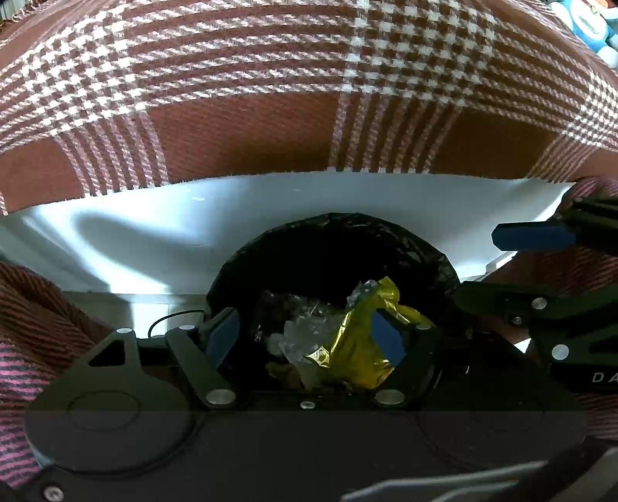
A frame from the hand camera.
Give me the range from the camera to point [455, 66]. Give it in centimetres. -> The depth is 13.1cm.
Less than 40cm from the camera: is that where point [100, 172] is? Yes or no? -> yes
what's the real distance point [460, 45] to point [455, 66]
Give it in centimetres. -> 1.5cm
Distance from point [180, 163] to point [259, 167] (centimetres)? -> I'd say 5.9cm.
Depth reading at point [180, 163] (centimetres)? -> Approximately 19.1cm.
